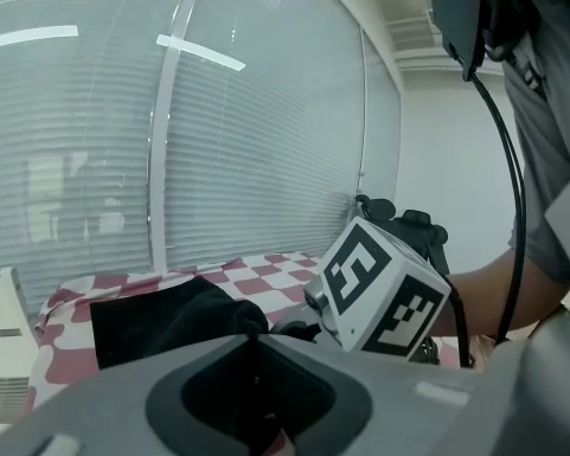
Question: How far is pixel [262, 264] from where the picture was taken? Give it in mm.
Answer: About 549 mm from the camera.

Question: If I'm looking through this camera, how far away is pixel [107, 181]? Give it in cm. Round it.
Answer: Somewhere near 27 cm.

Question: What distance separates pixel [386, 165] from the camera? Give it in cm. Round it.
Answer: Pixel [386, 165] sits about 151 cm away.

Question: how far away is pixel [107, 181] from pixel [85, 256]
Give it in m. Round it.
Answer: They're about 0.18 m apart.

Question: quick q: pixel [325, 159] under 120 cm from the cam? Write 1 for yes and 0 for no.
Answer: 1

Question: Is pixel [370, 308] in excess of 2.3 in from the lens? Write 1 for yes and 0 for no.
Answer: 1

